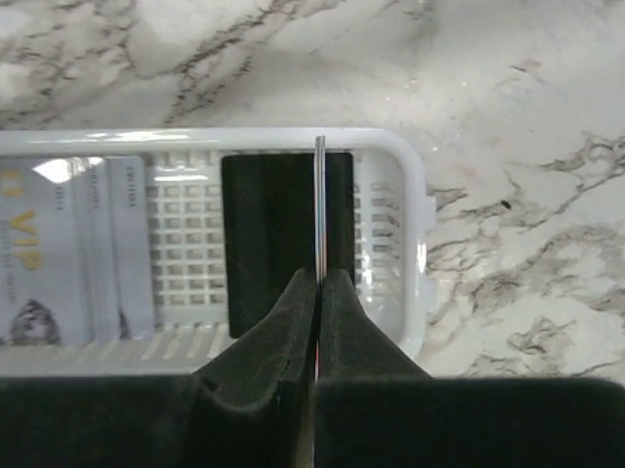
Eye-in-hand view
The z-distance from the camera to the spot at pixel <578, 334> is 28 cm.
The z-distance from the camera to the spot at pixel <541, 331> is 28 cm.
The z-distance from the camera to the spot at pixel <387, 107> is 26 cm.
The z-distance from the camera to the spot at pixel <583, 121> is 26 cm.
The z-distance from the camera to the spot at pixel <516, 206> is 27 cm.
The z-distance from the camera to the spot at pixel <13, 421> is 3 cm.
